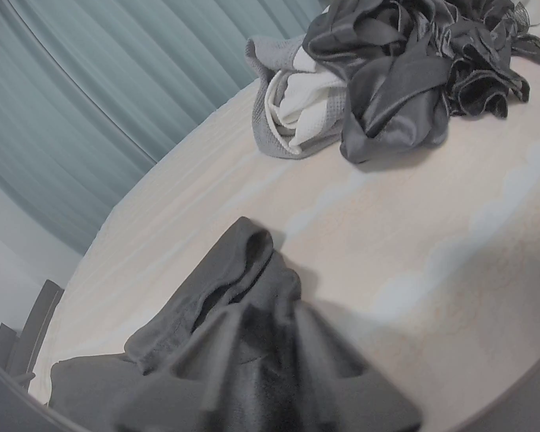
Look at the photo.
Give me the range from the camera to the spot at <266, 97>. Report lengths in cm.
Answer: About 17.2 centimetres from the camera.
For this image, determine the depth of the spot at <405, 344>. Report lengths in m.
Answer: Maybe 0.065 metres.
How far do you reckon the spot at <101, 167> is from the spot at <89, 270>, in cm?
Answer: The distance is about 118.3 centimetres.
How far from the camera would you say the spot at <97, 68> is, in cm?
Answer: Its depth is about 83.0 centimetres.
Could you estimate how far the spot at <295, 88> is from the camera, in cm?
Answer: Roughly 15.2 centimetres.
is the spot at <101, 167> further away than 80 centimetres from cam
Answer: Yep.
